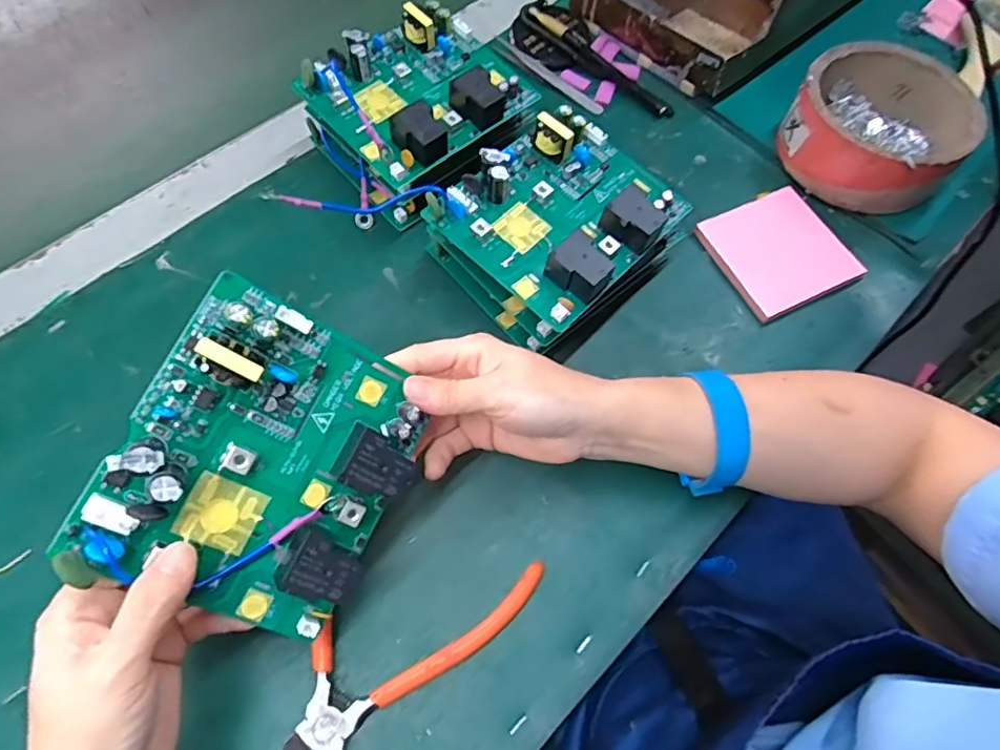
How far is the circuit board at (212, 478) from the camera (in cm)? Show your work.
Opposite edges: (239, 274), (63, 584)
Actual size ≈ 15.4 cm
Apparent size = √((239 − 63)² + (584 − 274)²) = 356 px
Focal length ≈ 580 px
Depth = focal length × actual size / apparent size = 580 × 15.4 / 356 = 25.1 cm
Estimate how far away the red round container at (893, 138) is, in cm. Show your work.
Opposite edges: (776, 130), (987, 129)
Actual size ≈ 15.6 cm
Apparent size = √((987 − 776)² + (130 − 129)²) = 211 px
Depth = focal length × actual size / apparent size = 580 × 15.6 / 211 = 42.9 cm
